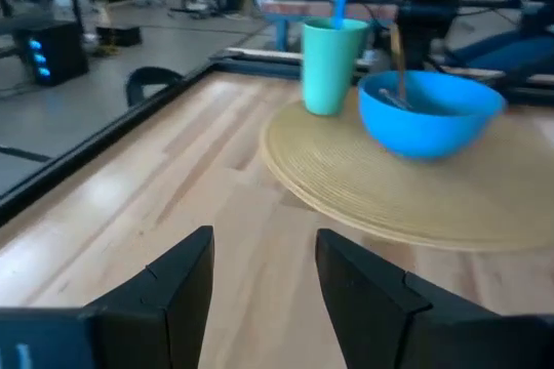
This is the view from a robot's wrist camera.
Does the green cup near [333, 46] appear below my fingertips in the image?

No.

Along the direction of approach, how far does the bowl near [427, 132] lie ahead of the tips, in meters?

Close to 0.231 m.

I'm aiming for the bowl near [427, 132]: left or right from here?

right

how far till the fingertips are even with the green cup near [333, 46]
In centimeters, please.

36.8 cm in the pointing direction.

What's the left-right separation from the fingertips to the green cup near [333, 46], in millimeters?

It's 108 mm right.

